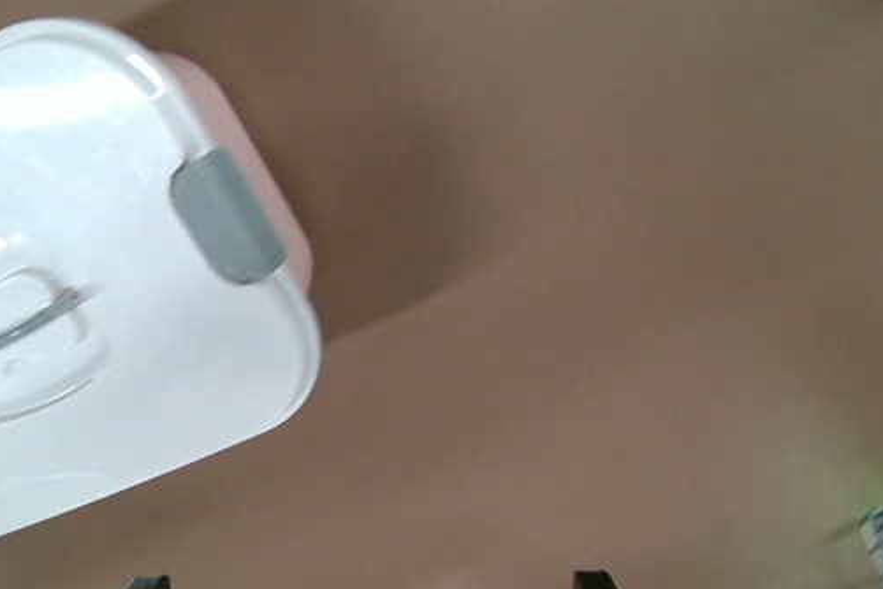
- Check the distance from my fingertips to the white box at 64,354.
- 29.3 centimeters from the fingertips.
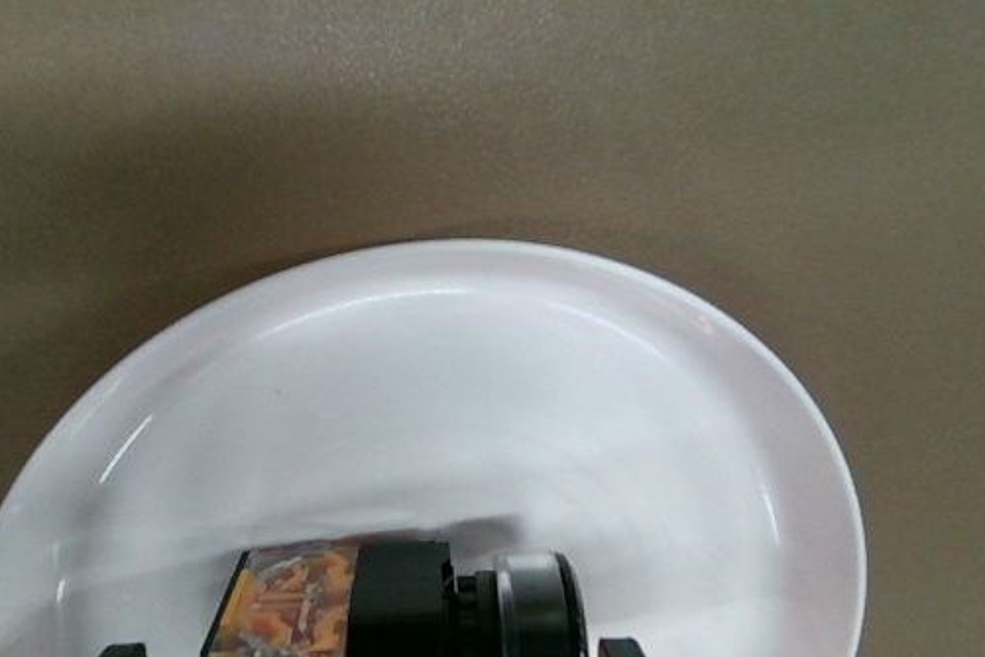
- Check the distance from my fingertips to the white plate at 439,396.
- 5.9 centimeters from the fingertips.
